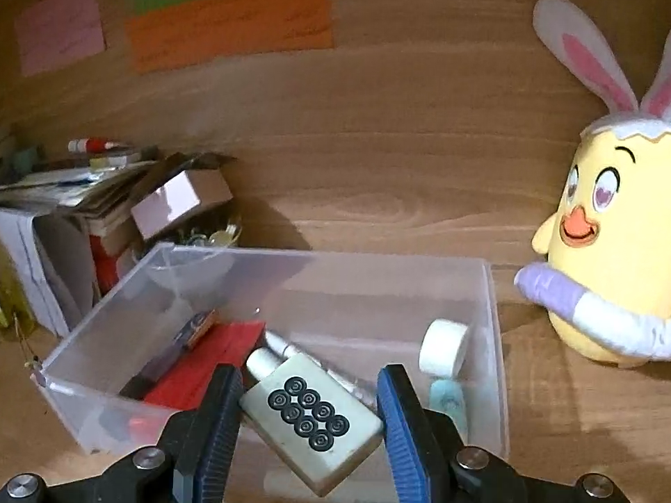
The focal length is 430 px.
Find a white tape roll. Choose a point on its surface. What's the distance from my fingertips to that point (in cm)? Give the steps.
Where the fingertips would meet: pixel (309, 391), depth ~ 12.9 cm
White tape roll: pixel (446, 338), depth ~ 26.8 cm
Forward = object depth - fingertip depth = 26.8 - 12.9 = 13.9 cm
Right of the fingertips ~ 9.1 cm
Down from the fingertips ~ 0.6 cm
Total distance = sqrt(forward**2 + right**2 + down**2) = sqrt(13.9**2 + 9.1**2 + 0.6**2) = 16.6 cm
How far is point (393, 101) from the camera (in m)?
0.341
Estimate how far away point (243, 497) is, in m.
0.227
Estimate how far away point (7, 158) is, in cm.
43.9
